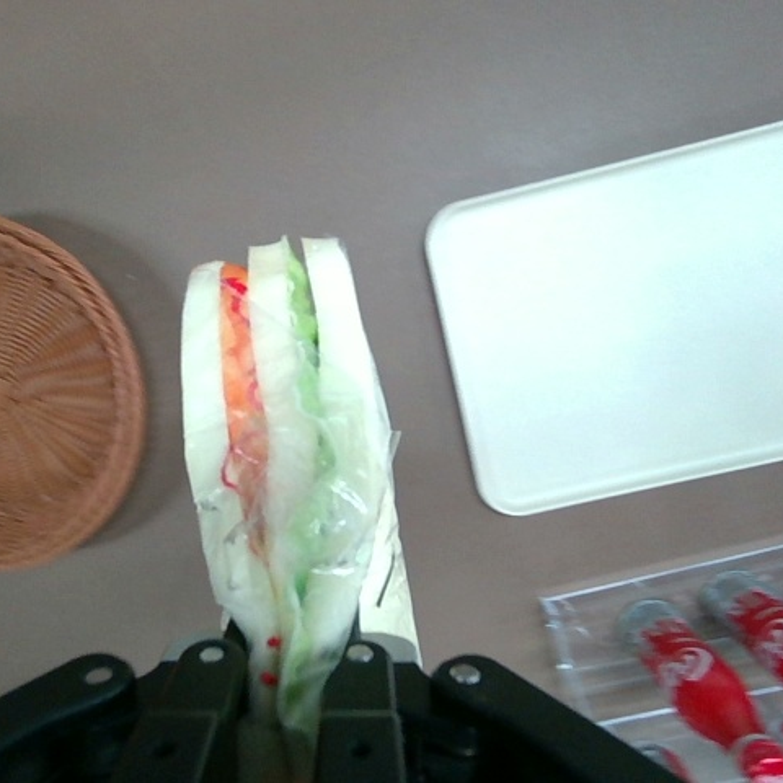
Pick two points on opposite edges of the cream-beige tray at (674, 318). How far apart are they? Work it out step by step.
Physical span ≈ 26.8 cm
Edges: (642, 157), (712, 475)
Span in pixels = sqrt((712 - 642)^2 + (475 - 157)^2) = 326 px
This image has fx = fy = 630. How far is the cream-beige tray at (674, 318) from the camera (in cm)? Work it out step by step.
Depth = focal length * physical span / span in pixels = 630 * 26.8 / 326 = 51.8 cm
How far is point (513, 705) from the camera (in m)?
0.100
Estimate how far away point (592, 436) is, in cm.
53.0
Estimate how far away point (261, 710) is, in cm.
11.5
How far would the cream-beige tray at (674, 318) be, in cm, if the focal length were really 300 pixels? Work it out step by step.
Depth = focal length * physical span / span in pixels = 300 * 26.8 / 326 = 24.7 cm
